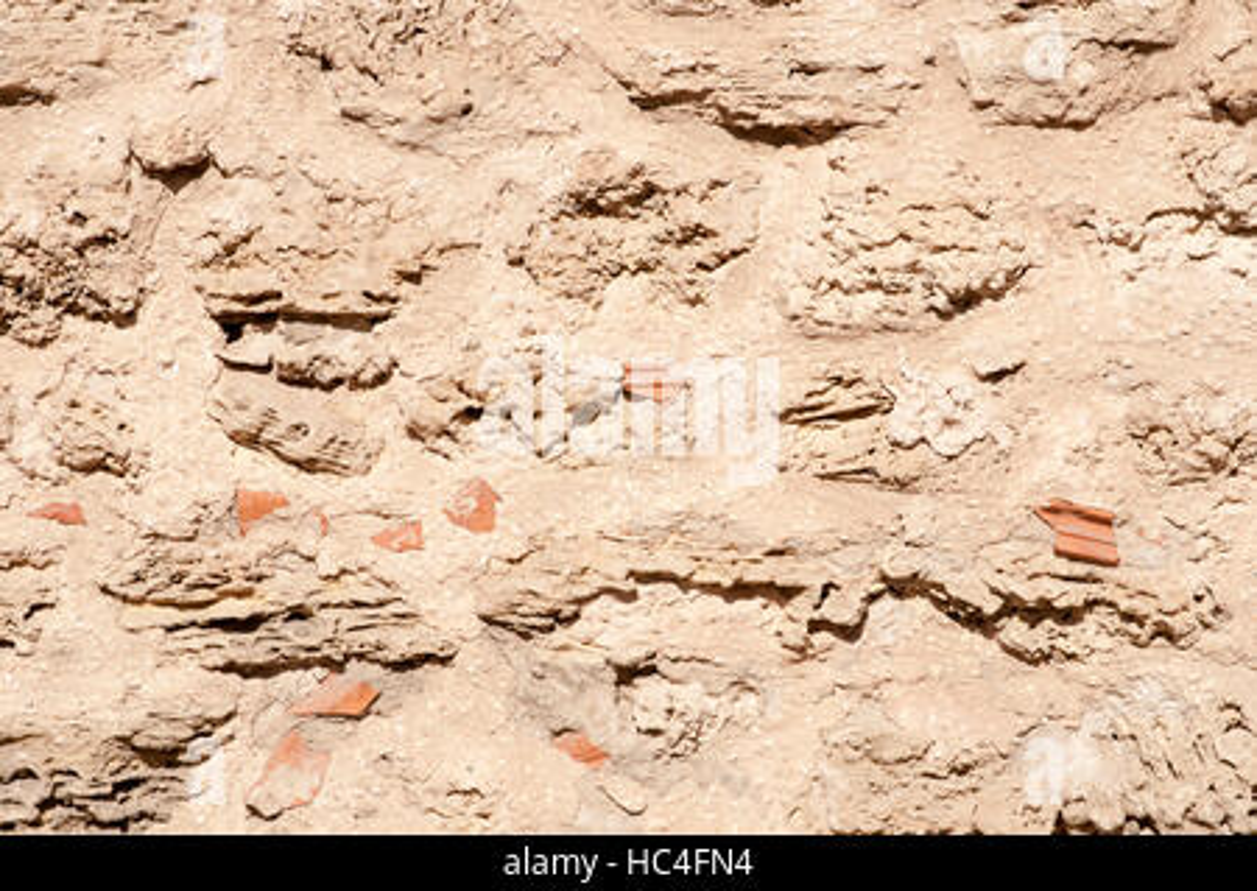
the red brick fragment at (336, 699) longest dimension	8cm.
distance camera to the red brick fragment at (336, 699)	183cm.
